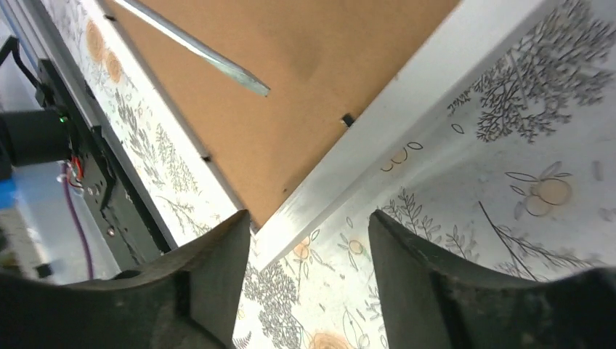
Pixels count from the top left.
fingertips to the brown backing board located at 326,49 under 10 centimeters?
yes
